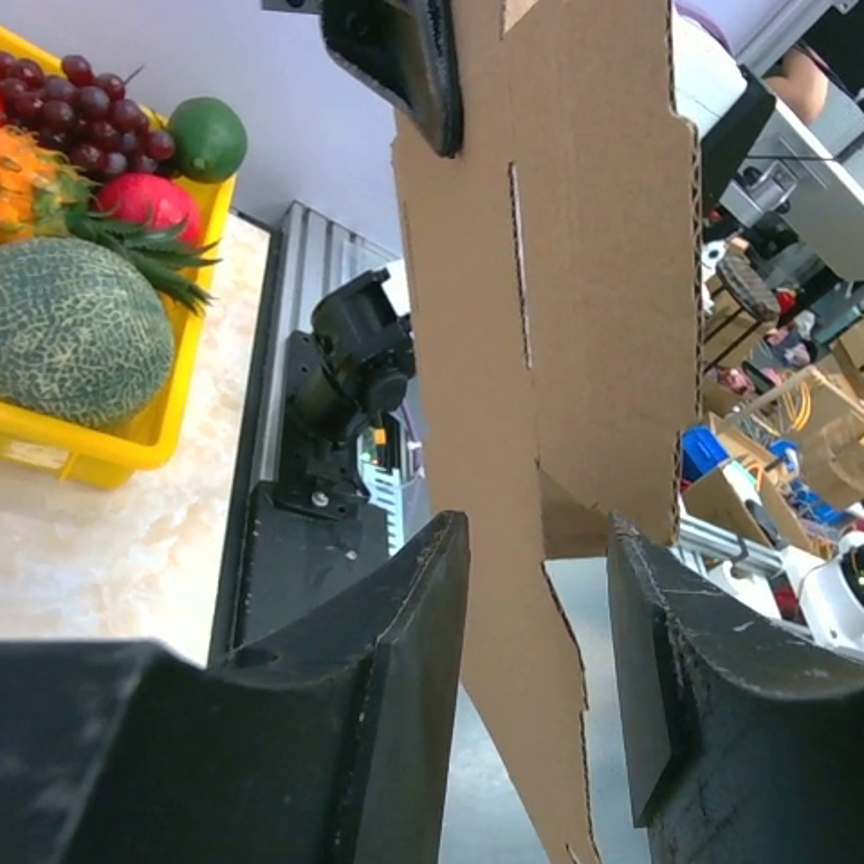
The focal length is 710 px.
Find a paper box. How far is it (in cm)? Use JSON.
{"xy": [551, 238], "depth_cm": 11.6}
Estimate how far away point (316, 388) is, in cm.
57.3
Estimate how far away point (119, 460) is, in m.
0.420
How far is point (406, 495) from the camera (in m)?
0.644
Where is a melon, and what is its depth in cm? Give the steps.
Position in the image: (58, 325)
Opposite edges: (34, 411), (86, 242)
Size in pixels = sqrt((86 - 34)**2 + (411 - 242)**2) = 177 px
Physical size ~ 10.2 cm
Distance from the camera = focal length * physical size / size in pixels = 710 * 10.2 / 177 = 40.9 cm
